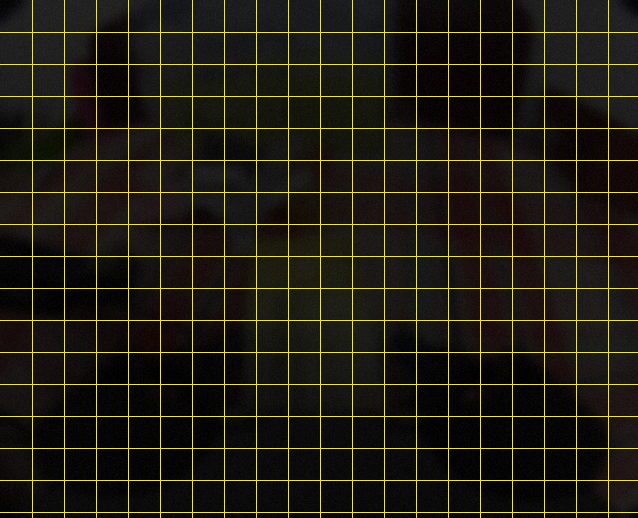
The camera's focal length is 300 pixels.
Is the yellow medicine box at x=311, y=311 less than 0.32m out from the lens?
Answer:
Yes
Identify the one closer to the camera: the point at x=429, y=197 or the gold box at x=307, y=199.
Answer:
The gold box at x=307, y=199
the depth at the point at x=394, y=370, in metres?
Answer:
Approx. 0.150m
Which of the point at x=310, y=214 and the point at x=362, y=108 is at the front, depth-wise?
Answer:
The point at x=310, y=214
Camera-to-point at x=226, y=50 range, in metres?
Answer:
Approx. 0.386m
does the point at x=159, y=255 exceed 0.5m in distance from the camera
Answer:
No
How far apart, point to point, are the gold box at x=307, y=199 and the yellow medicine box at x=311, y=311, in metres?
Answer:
Approx. 0.106m
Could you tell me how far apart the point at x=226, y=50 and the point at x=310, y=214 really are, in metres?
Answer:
Approx. 0.385m
